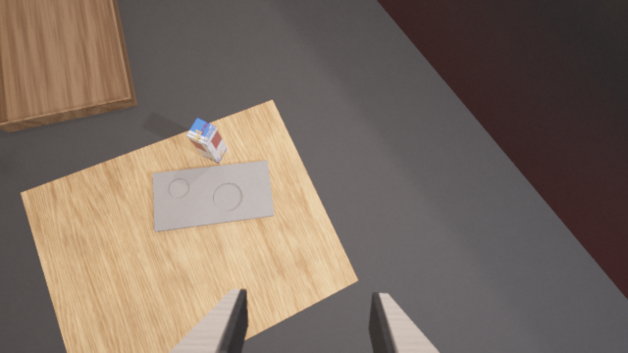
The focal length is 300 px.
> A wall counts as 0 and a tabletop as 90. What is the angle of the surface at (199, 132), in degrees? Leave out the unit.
90
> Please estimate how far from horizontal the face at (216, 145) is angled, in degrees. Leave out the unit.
90
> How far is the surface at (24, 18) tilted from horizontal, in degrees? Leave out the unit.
0
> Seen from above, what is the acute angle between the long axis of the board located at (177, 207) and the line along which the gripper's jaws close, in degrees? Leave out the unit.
10
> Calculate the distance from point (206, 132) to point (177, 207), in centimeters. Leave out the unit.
11.1
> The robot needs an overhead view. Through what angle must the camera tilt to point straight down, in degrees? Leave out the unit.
15
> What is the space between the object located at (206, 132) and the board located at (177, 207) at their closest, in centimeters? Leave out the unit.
0.5
